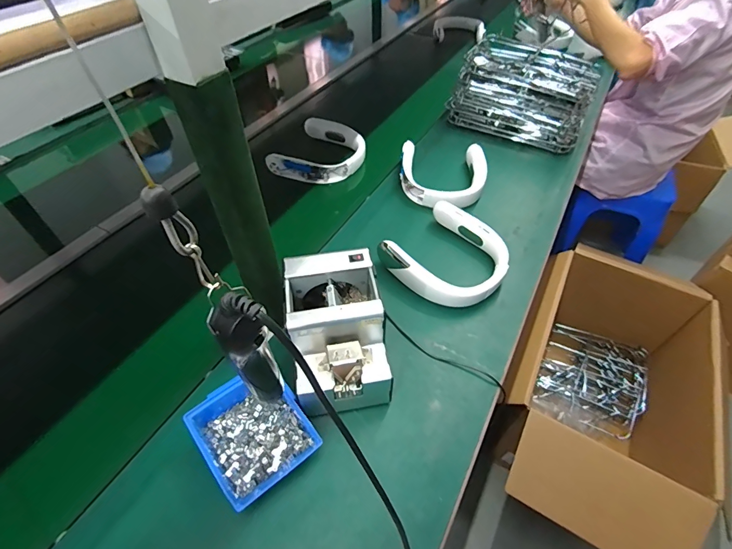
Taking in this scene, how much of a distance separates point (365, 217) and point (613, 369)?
1128 mm

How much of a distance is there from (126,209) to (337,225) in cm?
46.5

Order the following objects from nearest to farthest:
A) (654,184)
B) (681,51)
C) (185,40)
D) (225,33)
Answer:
(185,40) → (225,33) → (681,51) → (654,184)

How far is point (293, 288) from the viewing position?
1.796 ft

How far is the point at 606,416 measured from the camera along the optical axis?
1333 mm

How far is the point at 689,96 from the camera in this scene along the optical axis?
45.93 inches

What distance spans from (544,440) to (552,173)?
0.638m

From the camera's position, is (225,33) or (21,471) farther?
(21,471)

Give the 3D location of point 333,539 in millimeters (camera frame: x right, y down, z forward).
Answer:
(-39, 316, 463)

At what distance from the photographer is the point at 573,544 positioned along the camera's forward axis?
3.582ft

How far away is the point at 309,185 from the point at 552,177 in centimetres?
58.7

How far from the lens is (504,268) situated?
0.682 m

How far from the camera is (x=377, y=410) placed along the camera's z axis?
1.818 ft

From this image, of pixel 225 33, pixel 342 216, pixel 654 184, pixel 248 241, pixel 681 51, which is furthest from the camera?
pixel 654 184

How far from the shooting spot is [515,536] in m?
1.162

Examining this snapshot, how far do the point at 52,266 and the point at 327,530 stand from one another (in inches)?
27.56

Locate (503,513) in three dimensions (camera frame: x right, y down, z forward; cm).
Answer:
(42.4, 73.7, 119.8)

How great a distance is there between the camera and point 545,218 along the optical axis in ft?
2.743

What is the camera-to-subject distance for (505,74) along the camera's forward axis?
3.373 ft

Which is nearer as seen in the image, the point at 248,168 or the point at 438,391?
the point at 248,168

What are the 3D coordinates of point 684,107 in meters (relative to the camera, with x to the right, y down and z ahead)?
(0.971, -0.508, 1.184)

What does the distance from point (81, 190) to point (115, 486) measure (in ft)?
2.667
